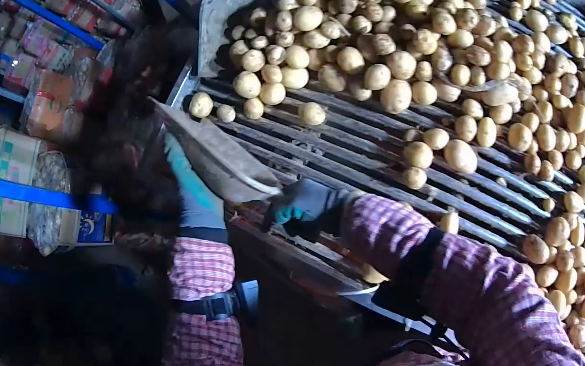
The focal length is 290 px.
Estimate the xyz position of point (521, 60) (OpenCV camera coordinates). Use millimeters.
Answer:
(450, -240, 405)

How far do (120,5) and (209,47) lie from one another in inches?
84.22

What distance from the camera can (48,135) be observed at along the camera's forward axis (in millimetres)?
1185

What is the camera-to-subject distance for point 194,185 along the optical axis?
1.280 ft

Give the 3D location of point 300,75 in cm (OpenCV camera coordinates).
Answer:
(1.7, -22.1, 57.6)

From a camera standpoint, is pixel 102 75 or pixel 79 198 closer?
pixel 79 198

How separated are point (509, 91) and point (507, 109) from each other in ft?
0.133

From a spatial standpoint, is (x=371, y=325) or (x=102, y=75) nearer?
(x=371, y=325)

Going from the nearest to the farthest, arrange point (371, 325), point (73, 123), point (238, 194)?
1. point (238, 194)
2. point (371, 325)
3. point (73, 123)

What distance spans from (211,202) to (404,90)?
15.39 inches

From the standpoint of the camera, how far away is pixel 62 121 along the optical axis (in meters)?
1.329

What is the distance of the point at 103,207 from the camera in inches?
38.34

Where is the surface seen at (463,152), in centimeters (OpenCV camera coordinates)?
(30.9, -5.6, 46.3)

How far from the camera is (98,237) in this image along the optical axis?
96.6 cm

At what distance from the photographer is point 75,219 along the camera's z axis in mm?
860

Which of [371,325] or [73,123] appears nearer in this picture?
[371,325]

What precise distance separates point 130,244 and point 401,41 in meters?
1.410

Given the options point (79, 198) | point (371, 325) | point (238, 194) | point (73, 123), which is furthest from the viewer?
point (73, 123)

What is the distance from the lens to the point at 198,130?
1.720 ft

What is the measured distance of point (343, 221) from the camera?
1.249ft

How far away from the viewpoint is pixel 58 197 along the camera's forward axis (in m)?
0.812

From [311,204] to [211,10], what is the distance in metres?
0.543

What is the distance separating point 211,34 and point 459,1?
1.883 feet
